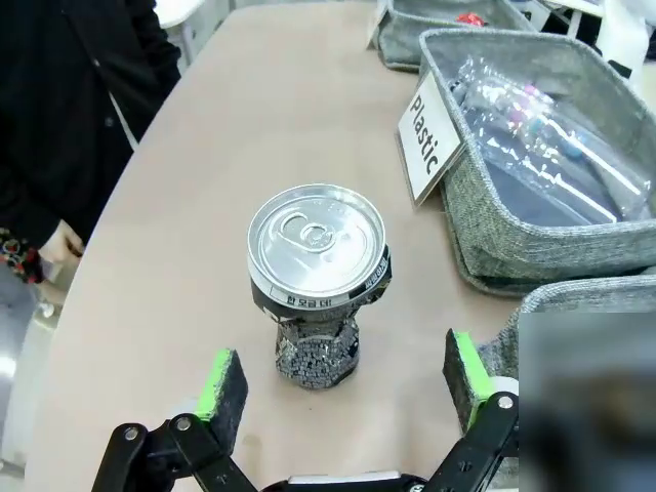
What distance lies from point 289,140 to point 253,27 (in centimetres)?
39.1

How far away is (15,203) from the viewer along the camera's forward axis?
0.393 metres

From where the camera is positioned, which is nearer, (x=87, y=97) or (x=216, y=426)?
(x=216, y=426)

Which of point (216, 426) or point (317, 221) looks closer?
point (216, 426)

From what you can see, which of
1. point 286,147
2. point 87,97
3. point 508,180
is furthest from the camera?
point 87,97

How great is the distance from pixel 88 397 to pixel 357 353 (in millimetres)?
201

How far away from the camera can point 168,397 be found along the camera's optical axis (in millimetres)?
224

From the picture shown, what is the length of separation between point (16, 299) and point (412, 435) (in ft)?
5.025

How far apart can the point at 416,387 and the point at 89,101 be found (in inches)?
22.05

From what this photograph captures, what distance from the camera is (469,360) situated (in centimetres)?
11.7

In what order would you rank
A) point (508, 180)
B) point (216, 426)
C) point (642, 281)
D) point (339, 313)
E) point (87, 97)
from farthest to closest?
point (87, 97) → point (508, 180) → point (642, 281) → point (339, 313) → point (216, 426)

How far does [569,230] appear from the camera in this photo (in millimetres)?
190

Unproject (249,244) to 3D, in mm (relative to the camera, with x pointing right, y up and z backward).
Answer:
(-30, 3, -139)

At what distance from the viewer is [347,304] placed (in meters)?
0.134

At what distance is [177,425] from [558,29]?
2.291 meters

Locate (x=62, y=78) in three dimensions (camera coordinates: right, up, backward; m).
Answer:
(-0.376, 0.244, -0.385)

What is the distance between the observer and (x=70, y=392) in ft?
0.726

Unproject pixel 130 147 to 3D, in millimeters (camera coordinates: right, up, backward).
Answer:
(-334, 177, -550)

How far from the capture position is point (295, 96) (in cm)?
43.7

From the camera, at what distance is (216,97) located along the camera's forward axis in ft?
1.464

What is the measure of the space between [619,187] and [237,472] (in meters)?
0.419

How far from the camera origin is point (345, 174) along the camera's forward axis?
0.348m

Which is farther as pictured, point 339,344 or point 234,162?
point 234,162
